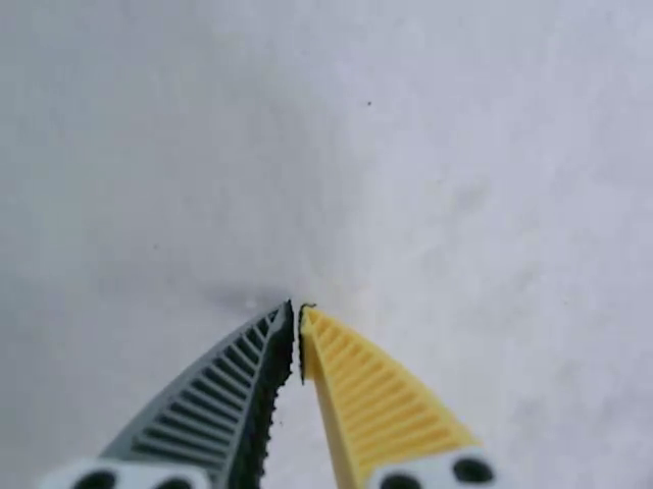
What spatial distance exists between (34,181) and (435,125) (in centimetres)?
11.1

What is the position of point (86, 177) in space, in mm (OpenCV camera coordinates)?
(-66, -18, 127)

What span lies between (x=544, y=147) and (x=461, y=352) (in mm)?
64

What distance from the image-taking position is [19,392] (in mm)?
133

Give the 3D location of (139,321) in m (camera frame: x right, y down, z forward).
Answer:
(-0.054, 0.022, 0.132)

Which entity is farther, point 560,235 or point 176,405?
point 560,235

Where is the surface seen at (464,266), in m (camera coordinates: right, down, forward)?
(0.040, 0.006, 0.134)

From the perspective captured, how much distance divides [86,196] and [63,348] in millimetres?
44

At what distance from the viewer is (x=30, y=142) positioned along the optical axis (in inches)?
4.92

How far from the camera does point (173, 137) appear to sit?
126mm

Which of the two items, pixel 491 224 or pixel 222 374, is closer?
pixel 222 374

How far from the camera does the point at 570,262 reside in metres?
0.14

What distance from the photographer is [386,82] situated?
0.416 feet

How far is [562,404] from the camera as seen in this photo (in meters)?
0.14

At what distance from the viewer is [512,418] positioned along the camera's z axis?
0.14 m

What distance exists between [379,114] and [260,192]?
3.9cm

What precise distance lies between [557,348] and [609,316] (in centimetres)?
1.8

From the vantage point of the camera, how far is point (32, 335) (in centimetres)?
13.1

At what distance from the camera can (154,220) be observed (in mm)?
129

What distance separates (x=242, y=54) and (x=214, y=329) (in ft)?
0.25

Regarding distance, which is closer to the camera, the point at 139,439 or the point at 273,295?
the point at 139,439
